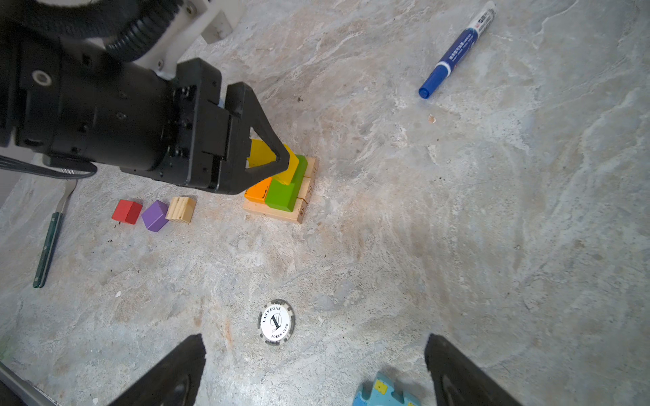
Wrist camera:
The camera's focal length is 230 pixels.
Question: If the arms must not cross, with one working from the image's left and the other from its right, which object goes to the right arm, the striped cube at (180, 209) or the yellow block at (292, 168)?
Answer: the yellow block

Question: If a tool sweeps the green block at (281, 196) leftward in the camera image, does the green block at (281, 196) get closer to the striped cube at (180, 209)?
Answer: yes

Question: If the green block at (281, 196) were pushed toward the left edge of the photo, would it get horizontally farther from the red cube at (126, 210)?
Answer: no

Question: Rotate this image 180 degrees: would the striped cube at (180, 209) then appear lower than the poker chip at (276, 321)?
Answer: yes

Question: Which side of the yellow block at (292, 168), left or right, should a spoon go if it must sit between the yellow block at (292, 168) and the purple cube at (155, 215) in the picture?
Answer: left

